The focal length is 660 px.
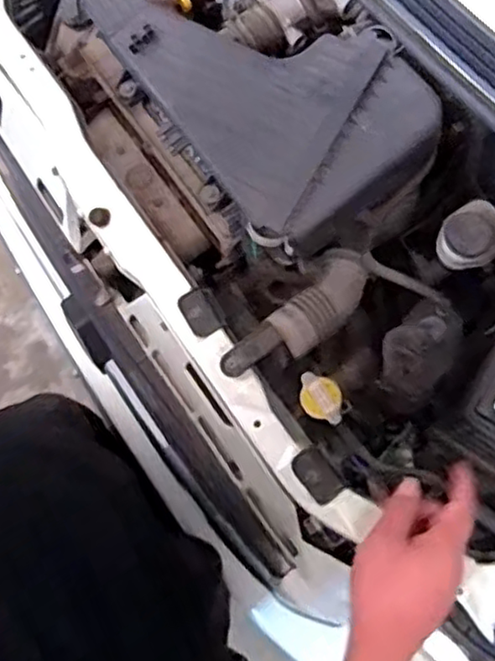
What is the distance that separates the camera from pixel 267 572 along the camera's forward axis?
916mm

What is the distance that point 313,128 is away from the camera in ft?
2.455

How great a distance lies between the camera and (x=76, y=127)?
86.1 centimetres

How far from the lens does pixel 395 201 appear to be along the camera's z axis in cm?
83.0

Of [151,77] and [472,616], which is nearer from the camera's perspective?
[472,616]

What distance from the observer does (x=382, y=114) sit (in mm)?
730

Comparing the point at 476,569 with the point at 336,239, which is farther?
the point at 336,239

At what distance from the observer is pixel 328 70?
2.441ft

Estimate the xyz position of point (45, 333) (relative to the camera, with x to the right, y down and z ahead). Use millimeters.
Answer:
(-502, -9, 1726)

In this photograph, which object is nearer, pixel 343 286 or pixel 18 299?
pixel 343 286

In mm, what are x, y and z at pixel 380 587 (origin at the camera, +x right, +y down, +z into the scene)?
(111, 203, 576)

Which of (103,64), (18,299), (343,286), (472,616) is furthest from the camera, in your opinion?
(18,299)

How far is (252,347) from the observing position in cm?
76.5

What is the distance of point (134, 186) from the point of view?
1012mm

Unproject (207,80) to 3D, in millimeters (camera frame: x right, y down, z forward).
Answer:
(-51, -321, 804)

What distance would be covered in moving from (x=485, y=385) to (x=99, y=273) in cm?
53.0

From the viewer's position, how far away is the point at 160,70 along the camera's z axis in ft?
2.684

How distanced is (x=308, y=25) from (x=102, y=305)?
0.468 meters

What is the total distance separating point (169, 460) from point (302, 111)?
1.755 feet

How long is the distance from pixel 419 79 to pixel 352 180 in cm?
15.1

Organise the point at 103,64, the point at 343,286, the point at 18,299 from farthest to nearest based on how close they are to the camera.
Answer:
the point at 18,299 > the point at 103,64 > the point at 343,286

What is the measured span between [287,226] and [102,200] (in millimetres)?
259

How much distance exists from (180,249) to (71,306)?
0.179 m
